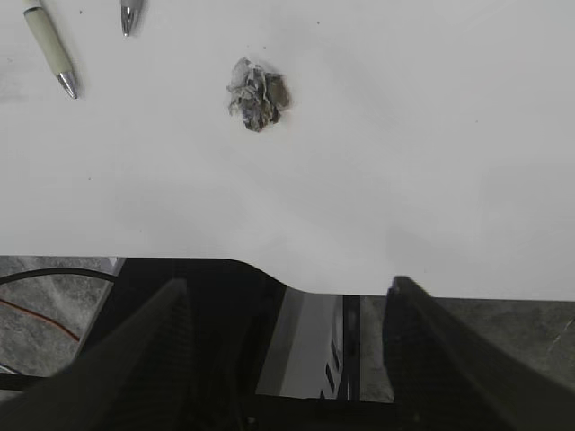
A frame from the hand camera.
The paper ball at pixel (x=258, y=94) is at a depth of 24.5 cm.
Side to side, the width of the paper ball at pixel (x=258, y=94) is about 3.7 cm.
